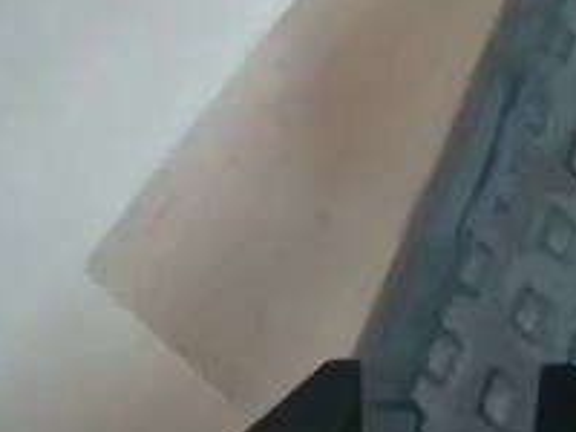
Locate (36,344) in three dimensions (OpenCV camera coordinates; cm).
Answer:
(-2.8, 1.4, 10.7)

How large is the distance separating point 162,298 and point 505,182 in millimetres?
64

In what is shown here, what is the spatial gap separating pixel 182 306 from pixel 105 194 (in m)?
0.02

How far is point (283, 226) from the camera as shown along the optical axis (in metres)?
0.13

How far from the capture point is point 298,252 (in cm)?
13.3

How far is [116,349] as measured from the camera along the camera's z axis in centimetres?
11.4

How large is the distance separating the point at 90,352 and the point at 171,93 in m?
0.04

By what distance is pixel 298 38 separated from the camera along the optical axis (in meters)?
0.14

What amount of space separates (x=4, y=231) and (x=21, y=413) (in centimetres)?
2.1

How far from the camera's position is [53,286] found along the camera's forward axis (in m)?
0.11

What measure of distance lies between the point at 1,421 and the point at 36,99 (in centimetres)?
3.8

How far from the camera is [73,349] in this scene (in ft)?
0.36

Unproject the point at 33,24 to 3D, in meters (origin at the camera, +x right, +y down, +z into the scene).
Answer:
(-0.031, -0.023, 0.116)

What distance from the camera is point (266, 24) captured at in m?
0.14

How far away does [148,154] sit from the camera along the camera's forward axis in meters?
0.12

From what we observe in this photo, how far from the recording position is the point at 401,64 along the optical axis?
5.88 inches

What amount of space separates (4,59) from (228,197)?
3.3 centimetres

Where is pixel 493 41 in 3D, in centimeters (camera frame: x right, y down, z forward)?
(3.6, -3.0, 16.0)
